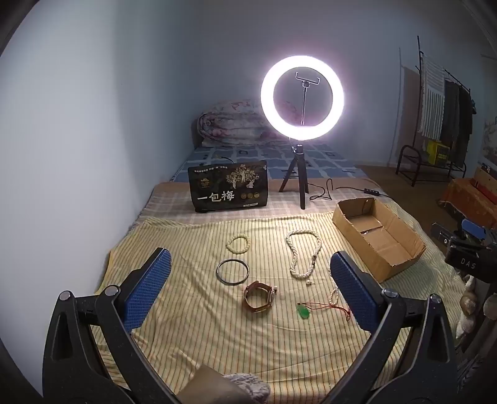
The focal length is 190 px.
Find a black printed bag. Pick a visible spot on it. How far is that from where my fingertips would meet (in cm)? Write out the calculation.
Where the fingertips would meet: pixel (248, 246), depth ≈ 13.1 cm
Black printed bag: pixel (218, 187), depth ≈ 56.8 cm
Ahead = object depth - fingertip depth = 56.8 - 13.1 = 43.7 cm
Right of the fingertips ≈ -9.1 cm
Down from the fingertips ≈ -6.2 cm
Distance = √(ahead² + right² + down²) = √(43.7² + (-9.1)² + (-6.2)²) = 45.1 cm
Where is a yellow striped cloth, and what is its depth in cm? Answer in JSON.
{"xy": [197, 321], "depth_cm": 28.2}
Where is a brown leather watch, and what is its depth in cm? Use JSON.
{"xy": [271, 291], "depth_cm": 32.5}
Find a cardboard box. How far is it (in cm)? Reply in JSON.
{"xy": [385, 243], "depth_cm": 42.1}
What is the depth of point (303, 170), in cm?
59.8
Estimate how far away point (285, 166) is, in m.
0.985
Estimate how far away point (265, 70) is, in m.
1.422
